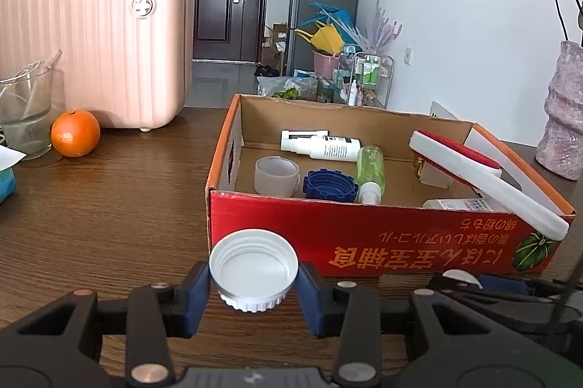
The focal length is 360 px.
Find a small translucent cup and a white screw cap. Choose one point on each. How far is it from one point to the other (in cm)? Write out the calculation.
Small translucent cup: at (276, 176), depth ~ 33.9 cm
White screw cap: at (253, 269), depth ~ 15.0 cm
Difference in the image plane ~ 4.9 cm
Depth difference = 33.9 - 15.0 = 18.9 cm
Straight-line distance = sqrt(difference in the image plane**2 + depth difference**2) = sqrt(4.9**2 + 18.9**2) = 19.5 cm
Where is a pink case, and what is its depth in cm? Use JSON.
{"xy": [91, 43], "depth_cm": 39.5}
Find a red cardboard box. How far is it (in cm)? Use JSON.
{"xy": [352, 242], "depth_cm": 23.7}
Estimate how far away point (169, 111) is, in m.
0.456
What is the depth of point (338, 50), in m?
2.399
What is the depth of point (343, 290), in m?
0.102
